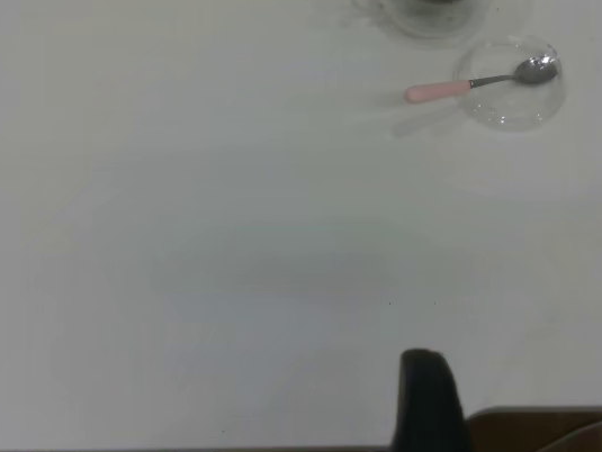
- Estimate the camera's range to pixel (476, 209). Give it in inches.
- It's about 20.5 in away.
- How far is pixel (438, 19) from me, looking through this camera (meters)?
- I'd say 0.577 m.
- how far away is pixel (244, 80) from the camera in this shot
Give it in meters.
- 0.576 m, roughly.
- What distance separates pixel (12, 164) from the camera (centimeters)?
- Somewhere near 54.4 cm.
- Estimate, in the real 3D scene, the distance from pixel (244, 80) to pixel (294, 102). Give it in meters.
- Around 0.047 m, point to point.
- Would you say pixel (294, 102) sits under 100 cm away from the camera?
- Yes
